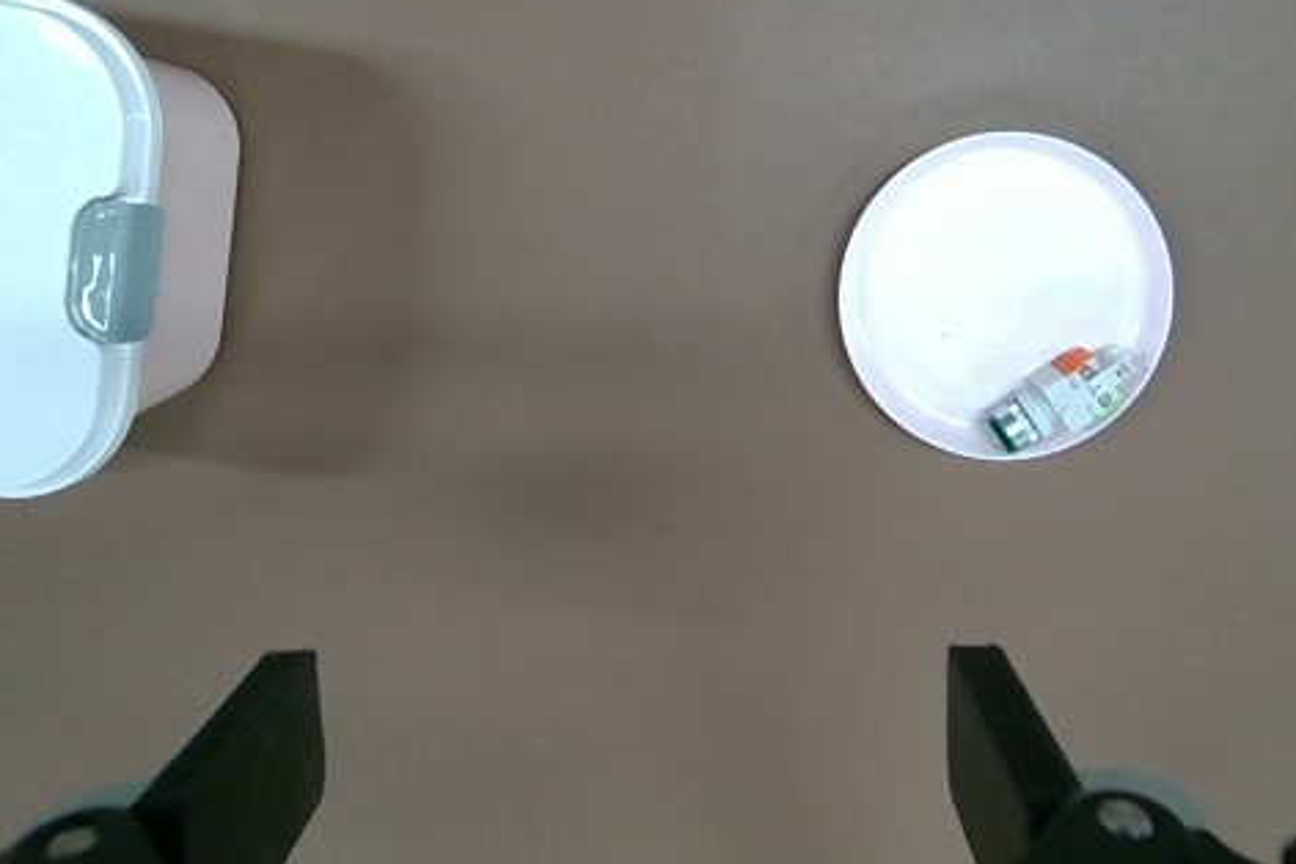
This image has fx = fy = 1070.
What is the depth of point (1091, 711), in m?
0.639
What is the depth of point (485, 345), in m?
0.640
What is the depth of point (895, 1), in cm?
60.5
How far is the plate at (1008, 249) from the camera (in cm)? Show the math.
Physical span: about 18.9 cm
Opposite edges: (840, 297), (1173, 297)
Span in the image = 1173 - 840 = 333 px
Depth = focal length * physical span / span in the image = 1070 * 18.9 / 333 = 60.7 cm
